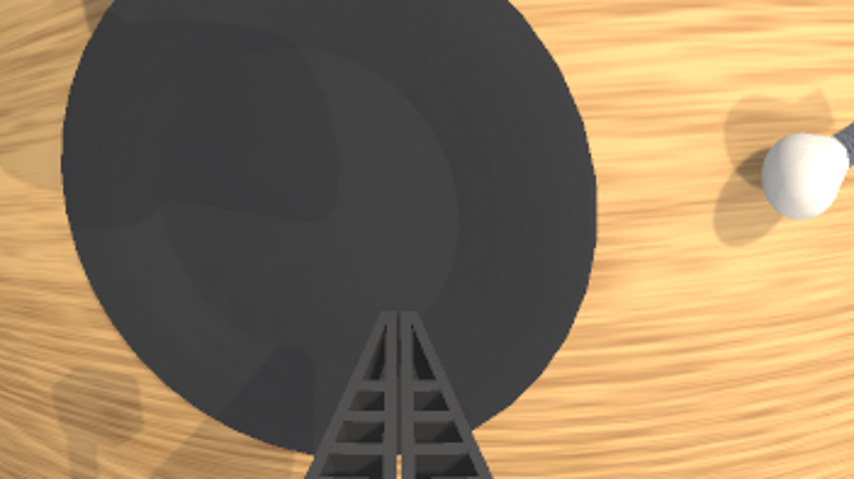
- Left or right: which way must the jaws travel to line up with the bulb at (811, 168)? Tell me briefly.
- The bulb at (811, 168)? right.
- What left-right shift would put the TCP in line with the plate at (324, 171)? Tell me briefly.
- Just about 0.027 m left.
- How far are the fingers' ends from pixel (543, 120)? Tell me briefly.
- Around 0.078 m to pixel (543, 120).
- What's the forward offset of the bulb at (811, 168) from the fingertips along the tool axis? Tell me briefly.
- Approximately 0.027 m.
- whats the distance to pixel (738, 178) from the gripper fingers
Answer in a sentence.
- I'd put it at 0.134 m.
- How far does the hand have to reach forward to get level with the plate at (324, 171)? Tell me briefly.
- Around 0.073 m to go.
